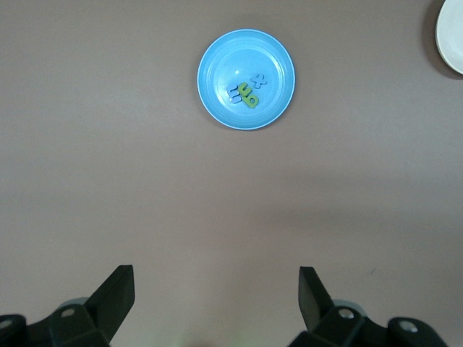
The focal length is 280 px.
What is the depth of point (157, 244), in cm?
65.2
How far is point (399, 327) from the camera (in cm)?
9.6
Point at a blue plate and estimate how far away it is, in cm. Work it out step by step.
Location: (246, 111)
Edges: (210, 115), (281, 44)
Apparent span = √((281 − 210)² + (115 − 44)²) = 100 px
Physical span ≈ 20.1 cm
Depth = focal length × physical span / apparent span = 280 × 20.1 / 100 = 56.3 cm
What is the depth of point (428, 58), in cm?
58.2
